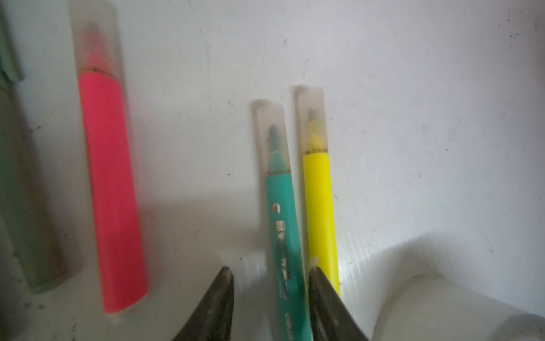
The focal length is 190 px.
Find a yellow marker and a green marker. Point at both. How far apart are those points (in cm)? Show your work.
Yellow marker: at (311, 107), depth: about 12.1 cm
Green marker: at (275, 157), depth: about 10.8 cm
Offset across the image: about 3.8 cm
Depth offset = 12.1 - 10.8 = 1.3 cm
Total distance = sqrt(offset across the image^2 + depth offset^2) = sqrt(3.8^2 + 1.3^2) = 4.0 cm
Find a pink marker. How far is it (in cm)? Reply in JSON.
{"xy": [123, 281], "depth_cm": 7.9}
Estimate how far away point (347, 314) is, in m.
0.07
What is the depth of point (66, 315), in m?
0.08
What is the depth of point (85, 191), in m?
0.09
